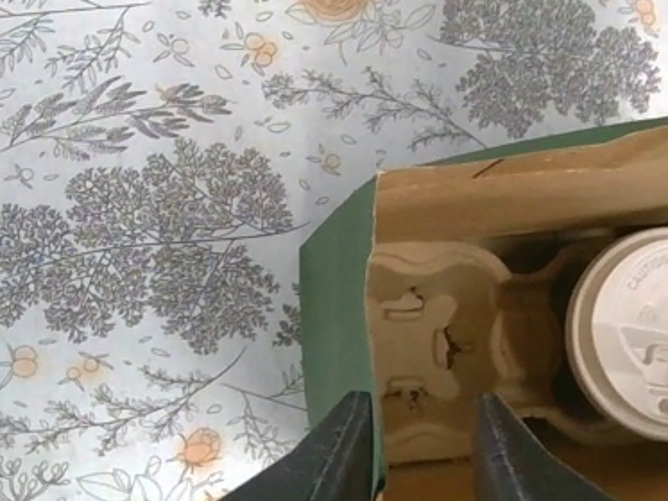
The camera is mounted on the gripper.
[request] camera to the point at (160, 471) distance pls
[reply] ~0.393 m.
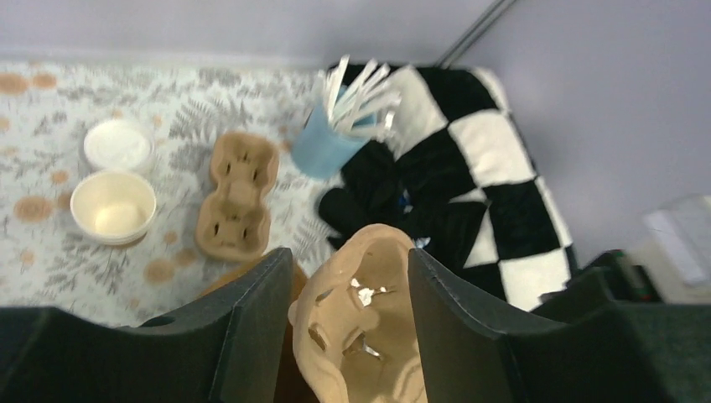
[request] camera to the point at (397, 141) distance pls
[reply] ~0.750 m.
